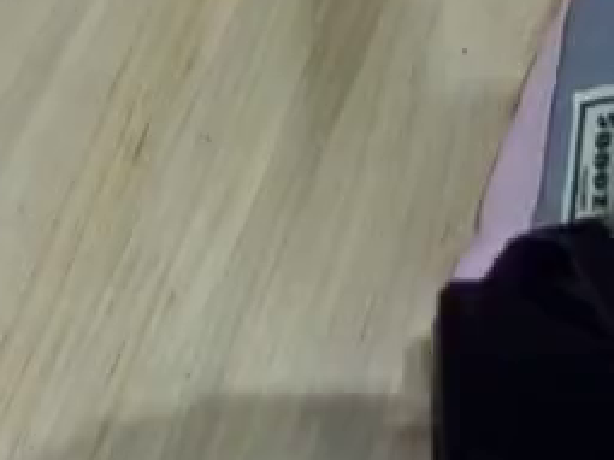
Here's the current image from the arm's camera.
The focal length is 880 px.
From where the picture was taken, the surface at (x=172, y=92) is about 28.3cm away.
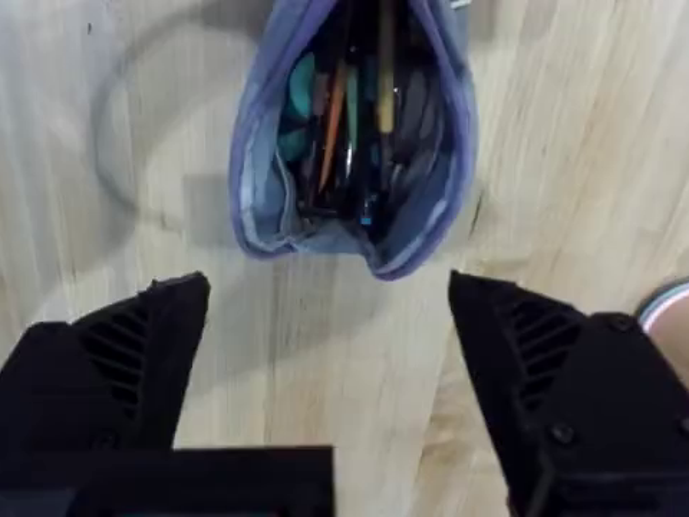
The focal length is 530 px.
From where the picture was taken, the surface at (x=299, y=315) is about 38.6cm away.
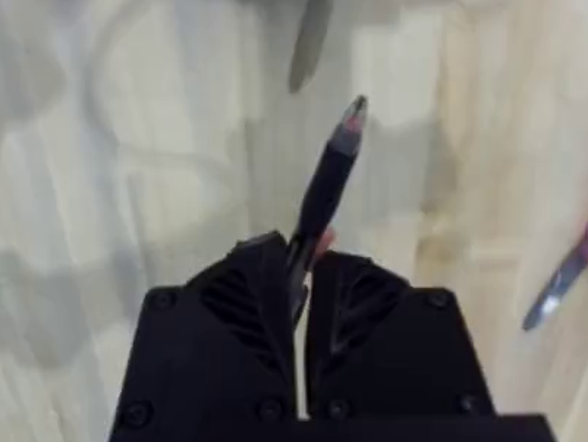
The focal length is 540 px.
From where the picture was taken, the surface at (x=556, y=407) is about 54.3cm away.
